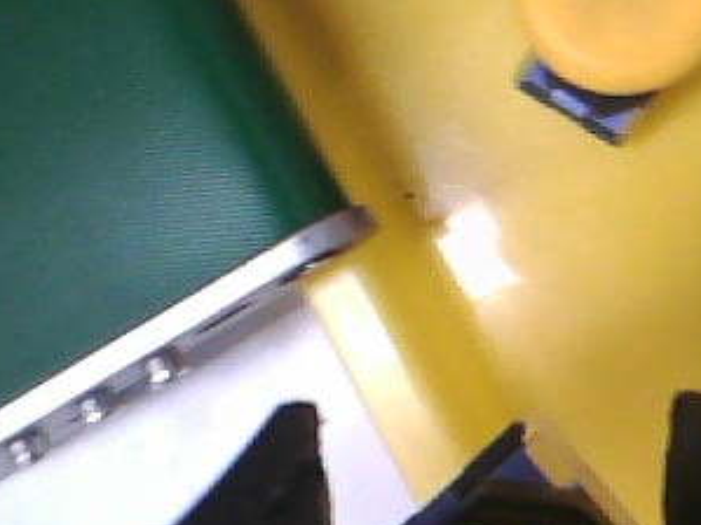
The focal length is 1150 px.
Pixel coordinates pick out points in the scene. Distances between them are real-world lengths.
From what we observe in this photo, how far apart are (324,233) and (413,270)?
5.7cm

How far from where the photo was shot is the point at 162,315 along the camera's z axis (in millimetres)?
212

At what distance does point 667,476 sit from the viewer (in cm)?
11.1

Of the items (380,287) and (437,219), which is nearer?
(380,287)

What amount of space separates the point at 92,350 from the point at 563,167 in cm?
11.3

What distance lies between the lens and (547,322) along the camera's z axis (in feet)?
0.87

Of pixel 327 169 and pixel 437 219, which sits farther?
pixel 437 219

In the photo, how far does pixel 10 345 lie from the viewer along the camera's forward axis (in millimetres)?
217

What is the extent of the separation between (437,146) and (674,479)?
16.9 cm

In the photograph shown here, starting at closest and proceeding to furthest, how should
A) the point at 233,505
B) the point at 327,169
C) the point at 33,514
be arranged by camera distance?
the point at 233,505 → the point at 327,169 → the point at 33,514

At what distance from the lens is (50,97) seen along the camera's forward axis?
0.22 m

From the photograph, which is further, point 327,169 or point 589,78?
point 327,169

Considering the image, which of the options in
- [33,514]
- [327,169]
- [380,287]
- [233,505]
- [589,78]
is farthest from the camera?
[33,514]

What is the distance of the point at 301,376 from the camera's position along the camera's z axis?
277 mm

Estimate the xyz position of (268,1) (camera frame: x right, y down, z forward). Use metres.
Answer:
(-0.018, -0.058, 0.259)

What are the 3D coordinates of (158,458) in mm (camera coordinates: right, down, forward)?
(-44, 45, 284)

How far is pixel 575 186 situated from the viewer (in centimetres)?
26.4

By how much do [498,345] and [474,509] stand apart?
0.15m

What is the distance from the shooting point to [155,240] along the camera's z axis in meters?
0.21

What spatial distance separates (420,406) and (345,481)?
0.136 ft

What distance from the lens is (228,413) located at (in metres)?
0.28

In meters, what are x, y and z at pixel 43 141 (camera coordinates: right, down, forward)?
(-0.055, -0.022, 0.217)
